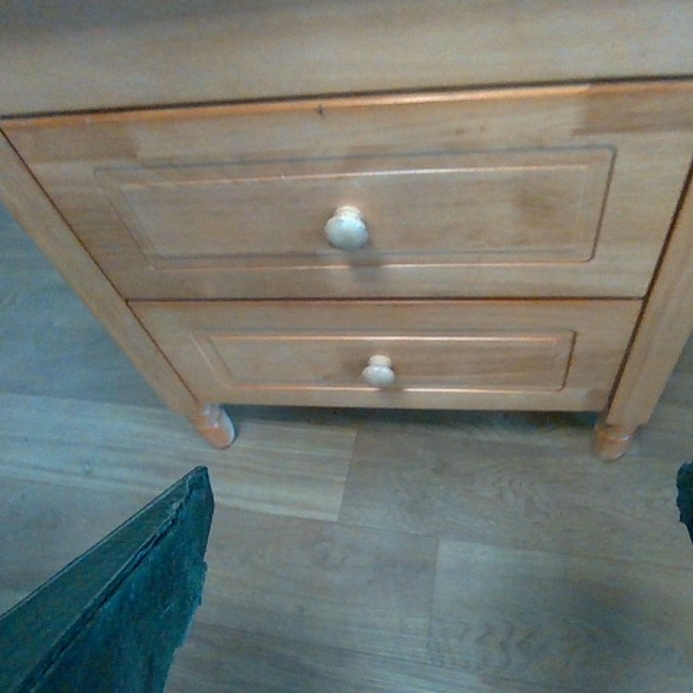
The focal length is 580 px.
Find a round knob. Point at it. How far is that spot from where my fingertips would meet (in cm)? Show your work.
Where the fingertips would meet: at (434, 482), depth ≈ 10.0 cm
Round knob: at (345, 230), depth ≈ 33.0 cm
Ahead = object depth − fingertip depth = 33.0 − 10.0 = 23.0 cm
Right of the fingertips ≈ -3.3 cm
Down from the fingertips ≈ -9.3 cm
Straight-line distance = √(ahead² + right² + down²) = √(23.0² + (-3.3)² + (-9.3)²) = 25.0 cm
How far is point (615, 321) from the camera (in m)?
0.398
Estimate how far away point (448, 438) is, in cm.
61.6
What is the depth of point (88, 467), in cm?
65.5
